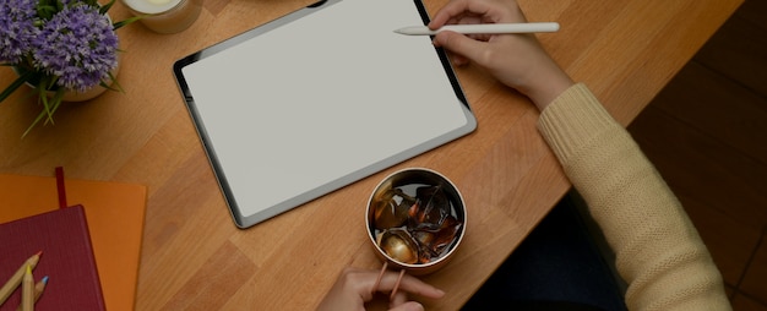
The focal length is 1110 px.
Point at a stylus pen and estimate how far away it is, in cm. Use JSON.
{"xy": [483, 28], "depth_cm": 110.0}
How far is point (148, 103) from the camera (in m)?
1.111
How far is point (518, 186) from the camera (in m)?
1.088
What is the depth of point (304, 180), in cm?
108.7
